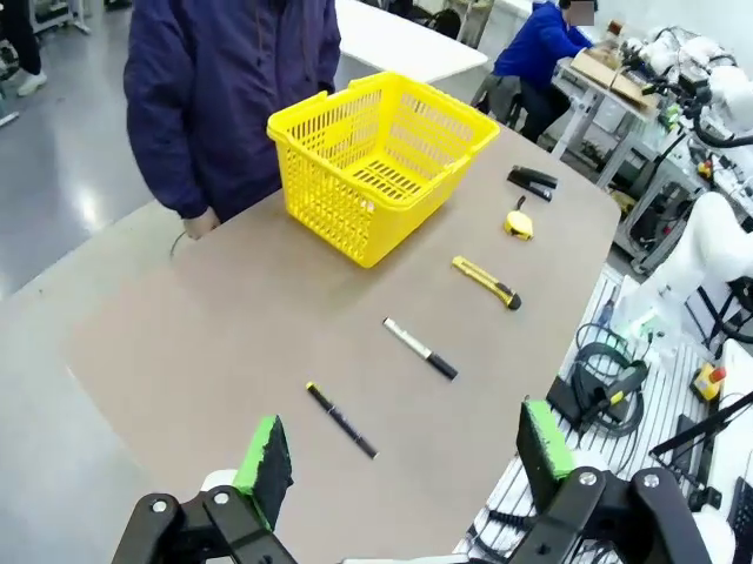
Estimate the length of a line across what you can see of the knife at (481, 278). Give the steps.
True size ≈ 14.3 cm
Endpoints: (455, 258), (519, 306)
Size in the image = √((519 − 455)² + (306 − 258)²) = 80 px
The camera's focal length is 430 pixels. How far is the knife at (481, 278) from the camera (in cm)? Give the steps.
Distance from the camera = focal length × true size / size in the image = 430 × 14.3 / 80 = 76.9 cm
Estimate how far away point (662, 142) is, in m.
1.92
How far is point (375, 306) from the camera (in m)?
0.67
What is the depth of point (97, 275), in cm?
155.1
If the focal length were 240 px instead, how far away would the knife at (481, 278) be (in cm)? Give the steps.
Distance from the camera = focal length × true size / size in the image = 240 × 14.3 / 80 = 42.9 cm
